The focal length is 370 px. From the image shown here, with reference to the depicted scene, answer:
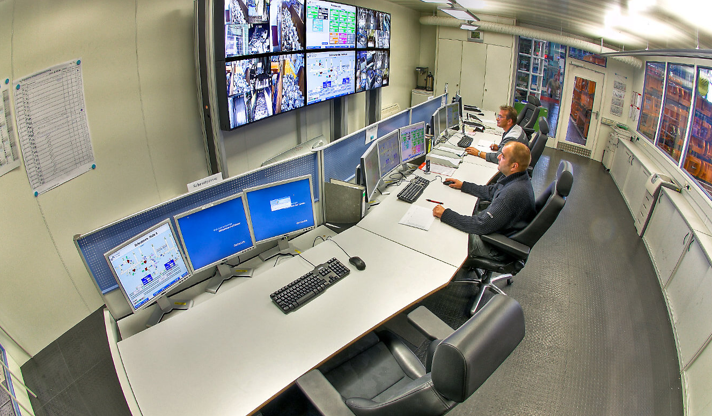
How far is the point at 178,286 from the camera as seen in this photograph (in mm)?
2034

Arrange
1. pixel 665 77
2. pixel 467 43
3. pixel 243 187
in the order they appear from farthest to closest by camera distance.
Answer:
pixel 467 43 > pixel 665 77 > pixel 243 187

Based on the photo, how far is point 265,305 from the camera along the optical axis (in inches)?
78.2

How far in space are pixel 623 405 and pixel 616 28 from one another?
11.7 feet

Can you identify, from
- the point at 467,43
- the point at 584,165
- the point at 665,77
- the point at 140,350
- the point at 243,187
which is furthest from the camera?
the point at 467,43

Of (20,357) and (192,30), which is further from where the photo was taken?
(192,30)

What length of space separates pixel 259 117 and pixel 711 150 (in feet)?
13.2

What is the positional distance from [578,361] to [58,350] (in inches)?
144

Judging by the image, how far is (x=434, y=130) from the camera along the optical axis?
4635 mm

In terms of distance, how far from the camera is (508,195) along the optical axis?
8.91 feet

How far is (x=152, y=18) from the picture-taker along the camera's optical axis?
2.89 meters

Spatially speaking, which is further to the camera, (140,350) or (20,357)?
(20,357)

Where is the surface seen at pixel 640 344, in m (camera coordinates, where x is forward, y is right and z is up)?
(2.74, 2.10, -1.01)

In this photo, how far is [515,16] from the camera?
20.2 ft

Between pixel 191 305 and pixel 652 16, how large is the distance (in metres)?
3.55

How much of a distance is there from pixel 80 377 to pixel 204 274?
3.85ft

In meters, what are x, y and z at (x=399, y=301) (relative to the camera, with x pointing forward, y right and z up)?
(2.04, 0.24, -0.52)

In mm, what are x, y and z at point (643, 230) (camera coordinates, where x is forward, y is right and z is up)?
(4023, 3121, -242)

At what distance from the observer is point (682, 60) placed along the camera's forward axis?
12.7 feet

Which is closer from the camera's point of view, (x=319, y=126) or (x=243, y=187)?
(x=243, y=187)

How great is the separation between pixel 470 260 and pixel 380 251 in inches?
32.3

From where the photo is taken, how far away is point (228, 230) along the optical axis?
2.10 metres

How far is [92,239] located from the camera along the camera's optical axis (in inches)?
67.4
